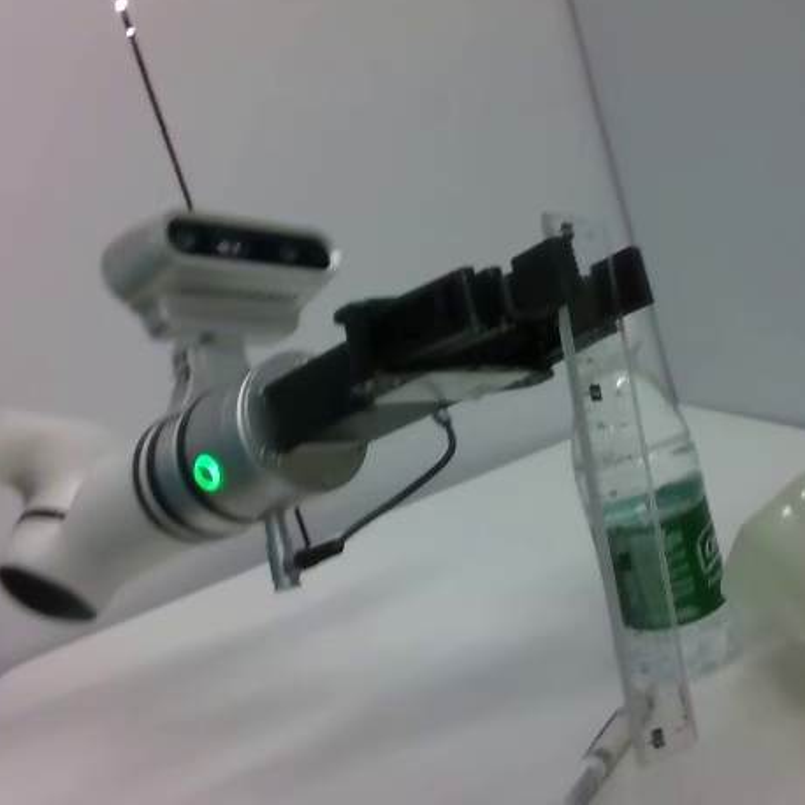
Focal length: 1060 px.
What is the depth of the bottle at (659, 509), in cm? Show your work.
Real size ≈ 4.9 cm
Edge pixels: (605, 520), (705, 500)
Apparent size = √((705 − 605)² + (520 − 500)²) = 102 px
Depth = focal length × real size ÷ apparent size = 1060 × 4.9 ÷ 102 = 50.9 cm
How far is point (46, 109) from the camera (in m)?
0.800
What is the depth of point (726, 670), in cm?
51.4
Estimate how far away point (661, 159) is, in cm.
86.7
